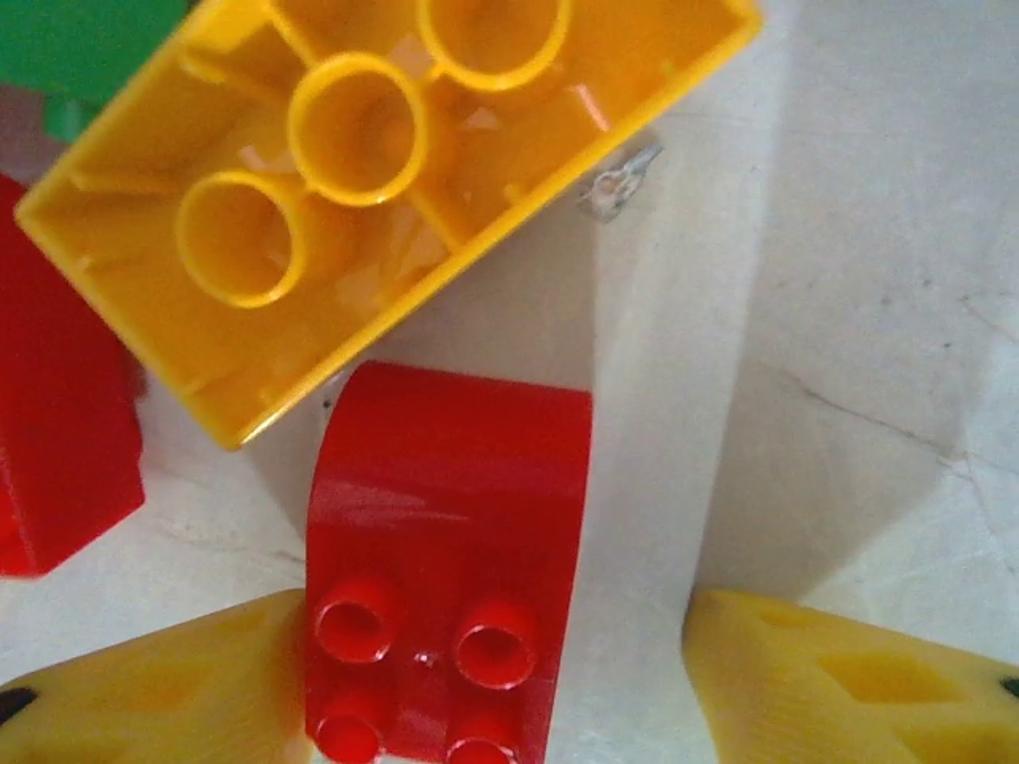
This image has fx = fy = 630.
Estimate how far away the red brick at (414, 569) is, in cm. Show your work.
True size ≈ 3.1 cm
Endpoints: (308, 554), (570, 592)
Apparent size = sqrt((570 - 308)^2 + (592 - 554)^2) = 265 px
Depth = focal length * true size / apparent size = 630 * 3.1 / 265 = 7.4 cm
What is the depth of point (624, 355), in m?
0.081
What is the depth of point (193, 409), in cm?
6.3
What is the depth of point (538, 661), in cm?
7.5
